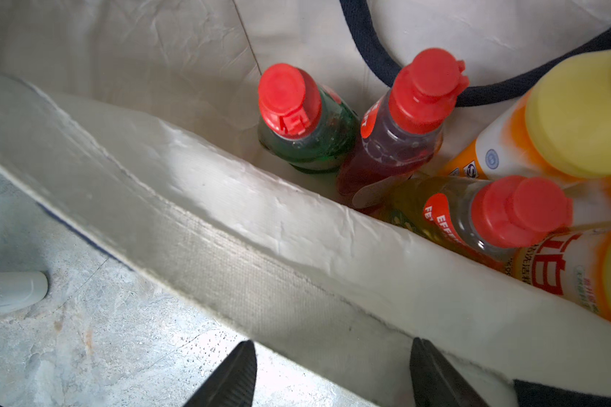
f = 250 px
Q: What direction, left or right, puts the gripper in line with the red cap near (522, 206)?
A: Confirmed: right.
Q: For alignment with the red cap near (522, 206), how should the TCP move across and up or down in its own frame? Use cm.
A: It's 7.5 centimeters to the right and 4.8 centimeters up.
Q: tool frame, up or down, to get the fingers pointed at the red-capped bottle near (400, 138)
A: The gripper should go up.
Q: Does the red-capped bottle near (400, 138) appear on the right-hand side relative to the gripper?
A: yep
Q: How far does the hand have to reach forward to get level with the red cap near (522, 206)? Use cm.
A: That'd be 2.6 centimeters.
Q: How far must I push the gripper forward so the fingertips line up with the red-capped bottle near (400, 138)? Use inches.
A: That'd be 3.2 inches.
